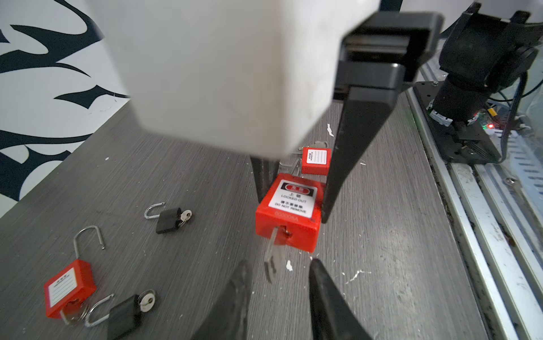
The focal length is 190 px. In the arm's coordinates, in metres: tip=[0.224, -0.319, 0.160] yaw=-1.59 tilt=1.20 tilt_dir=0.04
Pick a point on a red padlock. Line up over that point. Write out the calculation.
Red padlock: at (289, 208)
Spot straight below the gripper: (298, 310)
Error right in the picture ≈ 0.007 m, ignoring height (the point only appears left of the landing spot because of the viewpoint)
Error up in the picture ≈ 0.033 m
Picture right, in the arm's axes = (cos(yaw), sin(yaw)) = (cos(-1.59), sin(-1.59)) = (-0.019, -1.000)
Picture up, in the arm's axes = (-sin(yaw), cos(yaw)) = (1.000, -0.019)
Move = error right × picture right + error up × picture up = 0.007 × (-0.019, -1.000) + 0.033 × (1.000, -0.019) = (0.033, -0.008) m
Target = tip + move = (0.224, -0.319) + (0.033, -0.008) = (0.257, -0.327) m
Length of the move = √(0.033² + (-0.008)²) = 0.034 m
Lined up before moving (within 0.02 m)? 0.034 ≥ 0.02, so no
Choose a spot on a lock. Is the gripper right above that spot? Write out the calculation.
Lock: at (68, 288)
Spot straight below the gripper: (298, 310)
Error right in the picture ≈ -0.271 m
Error up in the picture ≈ 0.024 m
Picture right, in the arm's axes = (cos(yaw), sin(yaw)) = (cos(-1.59), sin(-1.59)) = (-0.019, -1.000)
Picture up, in the arm's axes = (-sin(yaw), cos(yaw)) = (1.000, -0.019)
Move = error right × picture right + error up × picture up = -0.271 × (-0.019, -1.000) + 0.024 × (1.000, -0.019) = (0.029, 0.271) m
Target = tip + move = (0.224, -0.319) + (0.029, 0.271) = (0.253, -0.048) m
Length of the move = √(0.029² + 0.271²) = 0.273 m
Lined up (within 0.02 m)? 0.273 ≥ 0.02, so no
